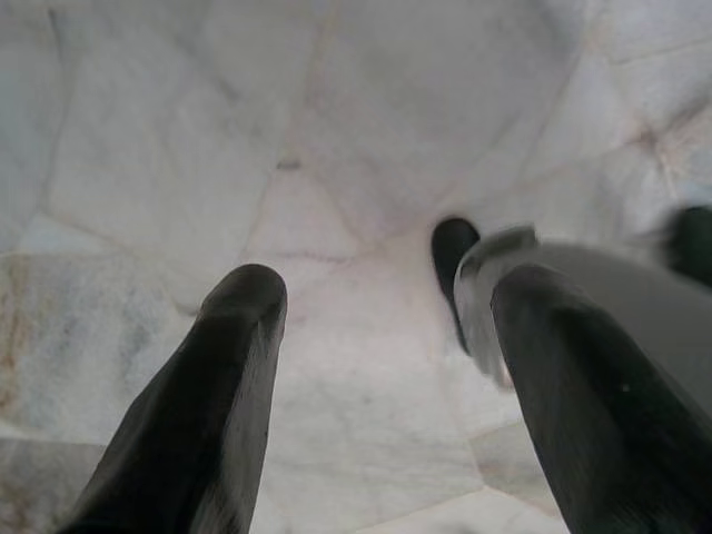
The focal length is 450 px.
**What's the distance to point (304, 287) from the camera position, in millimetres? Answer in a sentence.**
Measured from the camera, point (304, 287) is 641 mm away.

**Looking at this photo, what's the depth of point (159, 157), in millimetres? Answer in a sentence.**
The z-distance from the camera to point (159, 157) is 628 mm.

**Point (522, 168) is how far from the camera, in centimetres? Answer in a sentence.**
From the viewpoint of this photo, point (522, 168) is 58.9 cm away.

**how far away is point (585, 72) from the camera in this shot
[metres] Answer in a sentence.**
From the viewpoint of this photo, point (585, 72) is 0.563 m away.

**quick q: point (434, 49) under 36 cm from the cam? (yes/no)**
No.

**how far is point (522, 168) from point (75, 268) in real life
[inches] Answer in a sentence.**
The straight-line distance between point (75, 268) and point (522, 168) is 25.9 in.

